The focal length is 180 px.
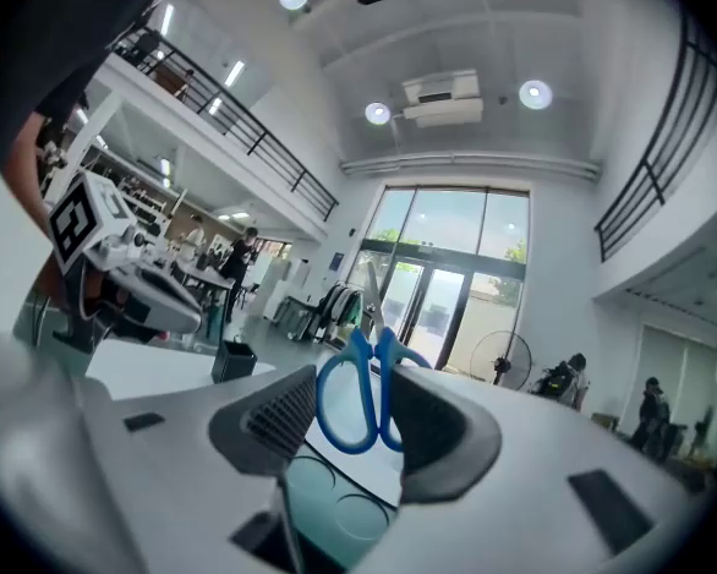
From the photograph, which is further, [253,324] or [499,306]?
[253,324]

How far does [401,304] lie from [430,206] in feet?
8.18

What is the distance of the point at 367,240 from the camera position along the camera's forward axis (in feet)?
15.29

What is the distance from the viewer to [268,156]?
3.33 meters

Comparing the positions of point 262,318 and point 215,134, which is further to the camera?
point 262,318

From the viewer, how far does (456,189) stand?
3859 millimetres

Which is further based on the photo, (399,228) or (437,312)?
(399,228)

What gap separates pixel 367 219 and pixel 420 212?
1.37 meters

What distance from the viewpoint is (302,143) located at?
389.4 cm

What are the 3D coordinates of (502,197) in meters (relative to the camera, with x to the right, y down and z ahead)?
(3.232, -1.935, 3.244)

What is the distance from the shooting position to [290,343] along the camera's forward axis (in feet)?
11.82

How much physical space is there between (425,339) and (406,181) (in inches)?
158.13

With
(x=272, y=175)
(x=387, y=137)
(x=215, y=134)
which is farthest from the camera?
(x=387, y=137)

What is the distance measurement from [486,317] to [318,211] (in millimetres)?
4874

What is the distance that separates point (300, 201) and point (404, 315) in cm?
376.0

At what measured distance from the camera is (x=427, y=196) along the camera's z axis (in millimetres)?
4242

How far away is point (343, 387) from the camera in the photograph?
2.55 meters

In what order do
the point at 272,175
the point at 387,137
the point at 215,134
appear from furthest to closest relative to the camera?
the point at 387,137
the point at 272,175
the point at 215,134

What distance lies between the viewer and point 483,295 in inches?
119.39

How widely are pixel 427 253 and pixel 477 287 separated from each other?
4.001ft

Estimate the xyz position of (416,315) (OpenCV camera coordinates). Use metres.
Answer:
(1.155, 0.567, 3.585)

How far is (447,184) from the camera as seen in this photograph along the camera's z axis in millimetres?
3960

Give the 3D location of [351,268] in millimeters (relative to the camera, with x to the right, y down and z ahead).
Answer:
(-170, -469, 4683)
